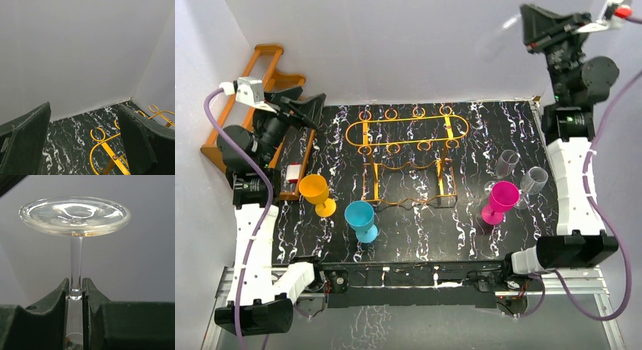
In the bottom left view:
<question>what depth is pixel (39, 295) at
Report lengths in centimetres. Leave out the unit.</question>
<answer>90.0</answer>
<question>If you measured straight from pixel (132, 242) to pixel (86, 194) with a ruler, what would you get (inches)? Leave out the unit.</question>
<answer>9.8</answer>
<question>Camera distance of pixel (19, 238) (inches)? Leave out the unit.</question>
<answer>31.9</answer>
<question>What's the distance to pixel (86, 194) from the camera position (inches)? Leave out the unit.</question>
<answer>21.1</answer>
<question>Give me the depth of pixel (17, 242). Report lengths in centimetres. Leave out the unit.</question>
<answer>83.2</answer>
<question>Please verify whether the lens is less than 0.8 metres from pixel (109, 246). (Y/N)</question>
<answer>Y</answer>
